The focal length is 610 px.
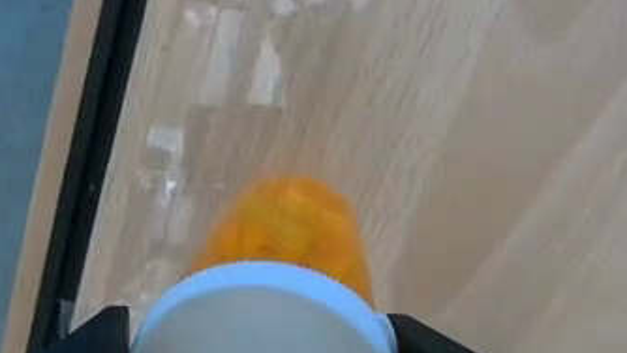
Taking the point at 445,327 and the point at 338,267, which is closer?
the point at 338,267

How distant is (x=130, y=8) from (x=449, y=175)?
0.350 ft

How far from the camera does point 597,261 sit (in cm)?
18.8

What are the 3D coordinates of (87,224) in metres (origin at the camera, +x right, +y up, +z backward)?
(-0.076, -0.016, -0.194)

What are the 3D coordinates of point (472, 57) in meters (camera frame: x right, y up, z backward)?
(0.042, 0.032, -0.179)

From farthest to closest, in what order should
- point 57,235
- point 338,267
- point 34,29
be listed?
point 34,29 → point 57,235 → point 338,267

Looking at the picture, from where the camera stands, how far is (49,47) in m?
1.046

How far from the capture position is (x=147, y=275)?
19.4cm

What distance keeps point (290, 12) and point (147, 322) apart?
0.111 metres

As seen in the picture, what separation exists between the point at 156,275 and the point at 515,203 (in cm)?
11.2

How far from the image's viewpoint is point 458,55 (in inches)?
7.04

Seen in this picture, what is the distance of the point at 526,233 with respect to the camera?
0.615 feet

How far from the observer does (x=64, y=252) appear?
202mm

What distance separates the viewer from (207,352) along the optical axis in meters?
0.093

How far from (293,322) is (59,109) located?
0.500 feet

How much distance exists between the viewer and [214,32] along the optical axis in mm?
179

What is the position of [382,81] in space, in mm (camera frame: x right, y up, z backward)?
(18, 26, -181)

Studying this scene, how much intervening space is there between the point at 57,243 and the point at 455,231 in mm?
133

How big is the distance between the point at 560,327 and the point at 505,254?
2.9cm

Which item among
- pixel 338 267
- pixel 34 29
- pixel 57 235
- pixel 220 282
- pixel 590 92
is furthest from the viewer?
pixel 34 29

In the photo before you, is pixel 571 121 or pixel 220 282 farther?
pixel 571 121

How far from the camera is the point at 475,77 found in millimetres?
180

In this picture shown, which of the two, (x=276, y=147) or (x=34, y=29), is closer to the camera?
(x=276, y=147)
